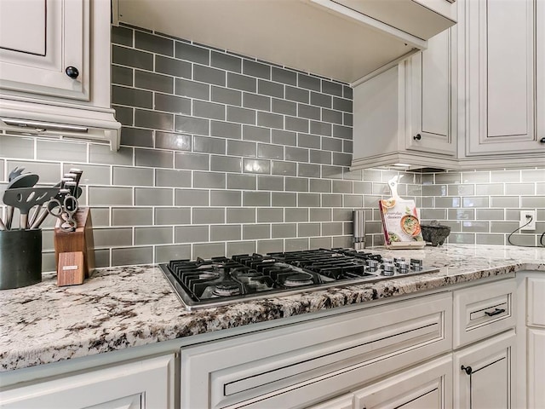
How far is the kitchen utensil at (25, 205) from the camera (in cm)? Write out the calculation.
Endpoints: (4, 191), (59, 191)
Real size: about 14.8 cm
Apparent size = 59 - 4 = 55 px
Focal length: about 290 px
Depth = focal length * real size / apparent size = 290 * 14.8 / 55 = 78.0 cm
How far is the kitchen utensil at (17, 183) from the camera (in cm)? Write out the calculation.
Endpoints: (37, 174), (5, 229)
Real size: about 17.6 cm
Apparent size = sqrt((37 - 5)^2 + (229 - 174)^2) = 64 px
Depth = focal length * real size / apparent size = 290 * 17.6 / 64 = 79.8 cm
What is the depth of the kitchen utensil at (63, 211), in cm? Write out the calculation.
Endpoints: (64, 190), (64, 230)
Real size: about 11.6 cm
Apparent size = 230 - 190 = 40 px
Depth = focal length * real size / apparent size = 290 * 11.6 / 40 = 84.1 cm
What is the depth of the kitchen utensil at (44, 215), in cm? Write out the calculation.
Endpoints: (57, 199), (30, 229)
Real size: about 11.5 cm
Apparent size = sqrt((57 - 30)^2 + (229 - 199)^2) = 40 px
Depth = focal length * real size / apparent size = 290 * 11.5 / 40 = 83.4 cm
